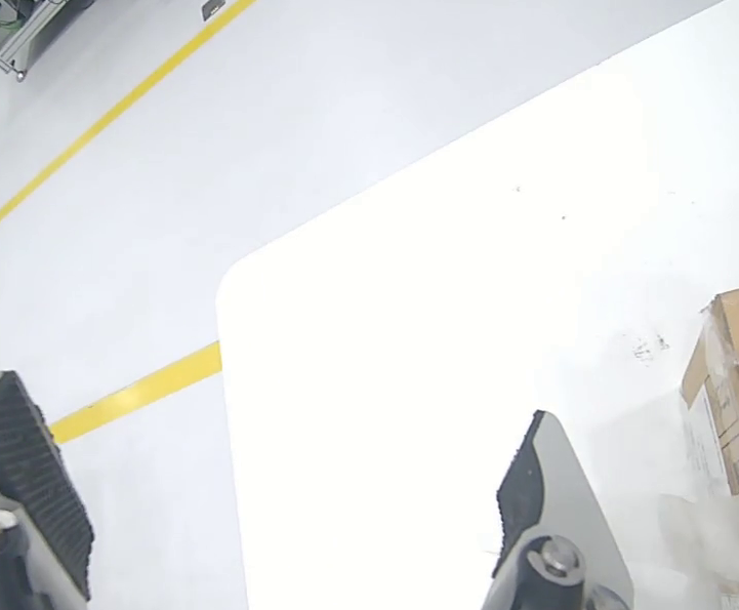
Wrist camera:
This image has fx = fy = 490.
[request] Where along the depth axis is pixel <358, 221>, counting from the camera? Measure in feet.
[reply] 1.9ft.
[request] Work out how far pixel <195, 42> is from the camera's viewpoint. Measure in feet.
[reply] 6.7ft.
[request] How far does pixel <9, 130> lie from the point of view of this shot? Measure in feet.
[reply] 8.7ft.
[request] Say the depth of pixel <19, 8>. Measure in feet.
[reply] 8.7ft.
